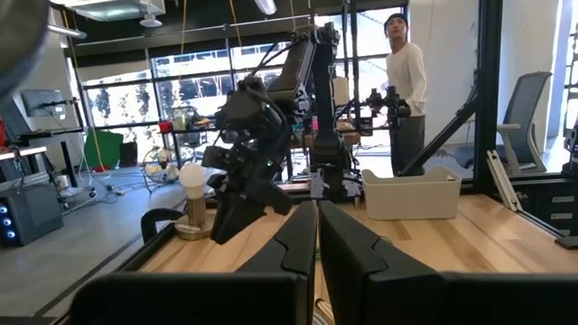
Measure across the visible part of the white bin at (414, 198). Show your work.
Real span: about 18.3 cm
Edge pixels: (365, 196), (459, 191)
Apparent span = sqrt((459 - 365)^2 + (196 - 191)^2) = 94 px
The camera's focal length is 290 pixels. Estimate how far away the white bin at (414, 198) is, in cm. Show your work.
Distance from the camera = focal length * real span / apparent span = 290 * 18.3 / 94 = 56.5 cm
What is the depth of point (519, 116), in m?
2.051
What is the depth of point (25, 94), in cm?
335.5
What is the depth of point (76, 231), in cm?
303.0
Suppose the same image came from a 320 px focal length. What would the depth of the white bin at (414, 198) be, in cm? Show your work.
Distance from the camera = focal length * real span / apparent span = 320 * 18.3 / 94 = 62.3 cm
